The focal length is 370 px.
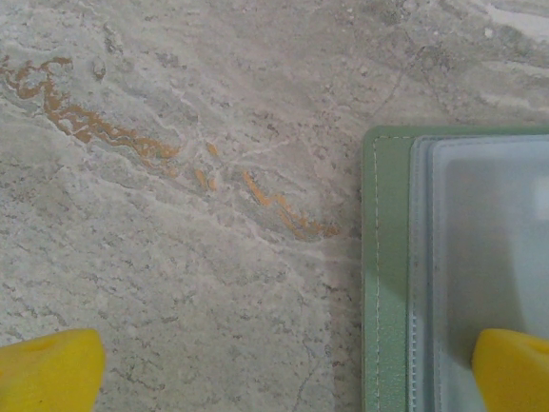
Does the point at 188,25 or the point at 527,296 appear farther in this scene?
the point at 188,25

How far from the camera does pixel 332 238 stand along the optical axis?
4.24 inches

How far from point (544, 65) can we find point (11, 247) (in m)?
0.171

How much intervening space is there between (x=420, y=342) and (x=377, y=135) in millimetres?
58

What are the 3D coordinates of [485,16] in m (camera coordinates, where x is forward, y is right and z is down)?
(0.108, 0.062, -0.056)

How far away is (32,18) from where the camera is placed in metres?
0.127

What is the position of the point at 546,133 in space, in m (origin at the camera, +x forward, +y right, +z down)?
(0.099, 0.074, -0.020)

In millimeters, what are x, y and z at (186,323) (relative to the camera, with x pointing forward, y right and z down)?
(111, -26, 35)

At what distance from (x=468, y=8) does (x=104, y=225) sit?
0.421 feet

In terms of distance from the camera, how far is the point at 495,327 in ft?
0.317

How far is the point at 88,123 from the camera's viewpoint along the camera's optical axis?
0.397 ft

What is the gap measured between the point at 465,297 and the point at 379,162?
1.70 inches

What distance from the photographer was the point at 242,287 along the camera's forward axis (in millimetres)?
110

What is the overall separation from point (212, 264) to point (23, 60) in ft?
0.310

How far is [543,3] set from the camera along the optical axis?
0.107 metres

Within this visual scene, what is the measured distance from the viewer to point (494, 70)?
0.106 metres

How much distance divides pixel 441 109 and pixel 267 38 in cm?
5.7

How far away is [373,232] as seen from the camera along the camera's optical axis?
10.4cm

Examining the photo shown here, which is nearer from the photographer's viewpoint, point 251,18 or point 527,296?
point 527,296

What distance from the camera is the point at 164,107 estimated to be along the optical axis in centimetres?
11.8
